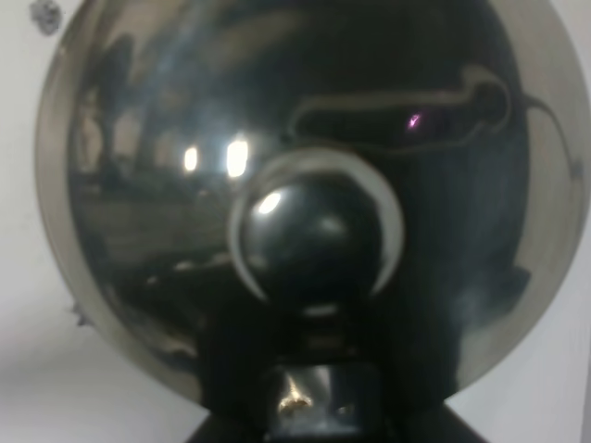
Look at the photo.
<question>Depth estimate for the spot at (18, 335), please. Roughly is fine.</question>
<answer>0.16 meters</answer>
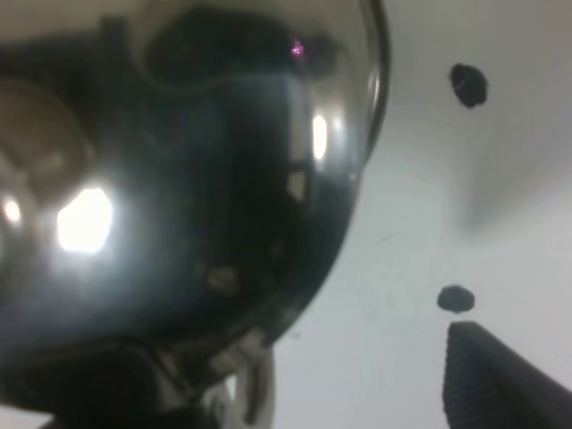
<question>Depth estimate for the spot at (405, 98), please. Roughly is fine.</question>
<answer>0.14 meters</answer>
